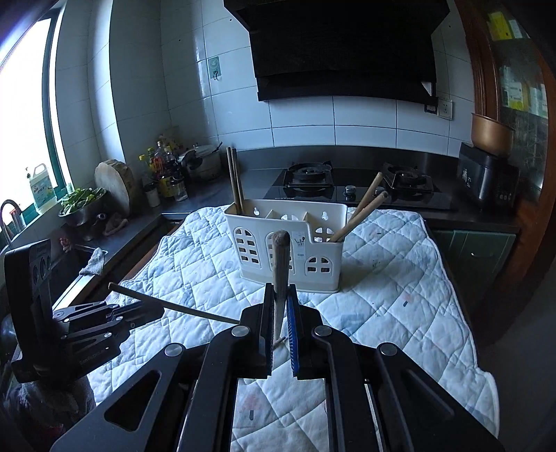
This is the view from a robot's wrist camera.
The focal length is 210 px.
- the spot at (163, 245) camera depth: 54 centimetres
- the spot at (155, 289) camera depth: 41 centimetres
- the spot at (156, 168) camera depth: 88 centimetres
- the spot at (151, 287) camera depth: 42 centimetres
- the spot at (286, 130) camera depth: 103 centimetres
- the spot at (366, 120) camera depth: 89 centimetres
